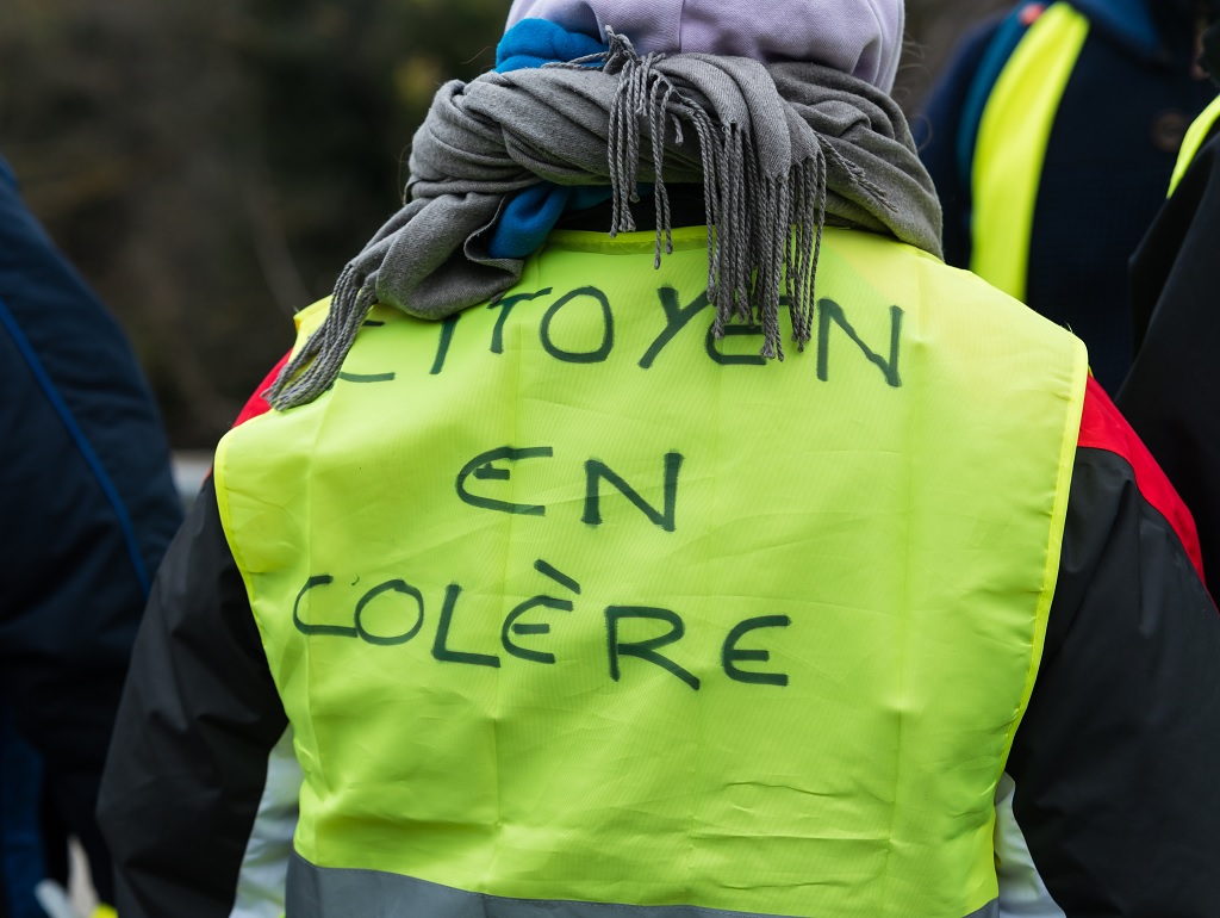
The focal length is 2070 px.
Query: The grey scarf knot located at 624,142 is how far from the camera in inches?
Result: 46.4
